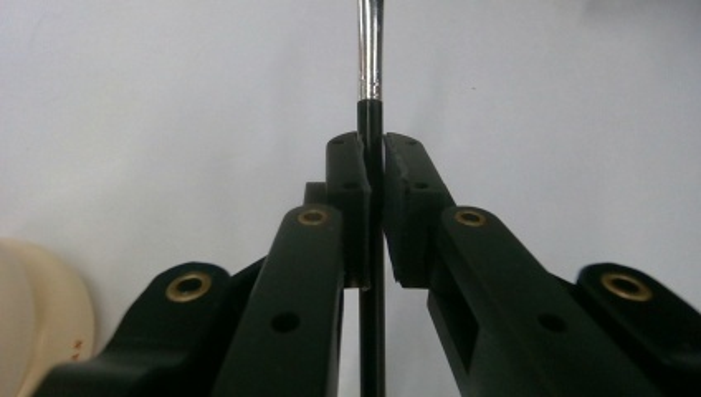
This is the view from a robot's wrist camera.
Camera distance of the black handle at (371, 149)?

Approx. 108 mm

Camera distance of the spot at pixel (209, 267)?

Approx. 69 mm

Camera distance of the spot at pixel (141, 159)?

Approx. 205 mm

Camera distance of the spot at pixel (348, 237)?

Approx. 87 mm

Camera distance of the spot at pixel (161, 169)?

Approx. 202 mm

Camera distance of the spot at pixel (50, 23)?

Approx. 247 mm

